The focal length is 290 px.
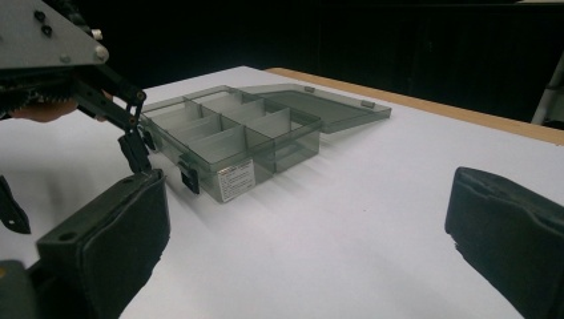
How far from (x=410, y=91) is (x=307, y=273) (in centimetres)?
142.9

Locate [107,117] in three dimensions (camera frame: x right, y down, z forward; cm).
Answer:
(-13.3, -3.3, 22.0)

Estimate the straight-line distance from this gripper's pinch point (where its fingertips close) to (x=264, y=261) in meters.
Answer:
0.104

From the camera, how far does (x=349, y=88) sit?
53.1 cm

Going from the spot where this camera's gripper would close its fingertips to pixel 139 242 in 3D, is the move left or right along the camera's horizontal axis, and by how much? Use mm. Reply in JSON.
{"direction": "left", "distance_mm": 44}

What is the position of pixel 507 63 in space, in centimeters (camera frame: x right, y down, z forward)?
(95.1, -40.8, 120.1)

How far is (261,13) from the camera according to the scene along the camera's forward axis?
1120 mm

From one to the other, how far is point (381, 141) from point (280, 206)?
0.518ft

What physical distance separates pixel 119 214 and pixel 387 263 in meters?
0.173

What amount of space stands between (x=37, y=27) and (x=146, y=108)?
200 millimetres

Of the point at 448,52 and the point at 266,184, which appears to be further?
the point at 448,52

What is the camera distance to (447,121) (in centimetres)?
37.1

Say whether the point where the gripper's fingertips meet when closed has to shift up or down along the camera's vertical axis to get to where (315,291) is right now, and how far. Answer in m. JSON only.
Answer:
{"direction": "down", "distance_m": 0.071}

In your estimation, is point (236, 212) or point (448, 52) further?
point (448, 52)

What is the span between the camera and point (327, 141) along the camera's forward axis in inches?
13.23

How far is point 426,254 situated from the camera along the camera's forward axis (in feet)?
0.635

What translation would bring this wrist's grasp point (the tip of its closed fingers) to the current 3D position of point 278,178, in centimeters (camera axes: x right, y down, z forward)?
(-1.1, 0.9, 16.4)

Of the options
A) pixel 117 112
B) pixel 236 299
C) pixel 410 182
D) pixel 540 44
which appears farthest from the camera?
pixel 540 44

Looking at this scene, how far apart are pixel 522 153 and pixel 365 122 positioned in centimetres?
16.4

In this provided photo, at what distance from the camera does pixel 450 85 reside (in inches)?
52.16

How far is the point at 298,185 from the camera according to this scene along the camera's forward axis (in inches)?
10.49

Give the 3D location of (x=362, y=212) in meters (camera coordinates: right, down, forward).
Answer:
(0.065, 0.041, 0.231)

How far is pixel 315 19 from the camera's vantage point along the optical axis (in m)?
1.363

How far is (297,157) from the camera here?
292mm

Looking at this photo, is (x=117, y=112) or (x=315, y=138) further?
(x=315, y=138)

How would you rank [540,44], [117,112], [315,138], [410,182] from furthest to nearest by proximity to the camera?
[540,44], [315,138], [410,182], [117,112]

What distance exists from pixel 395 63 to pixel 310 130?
1280mm
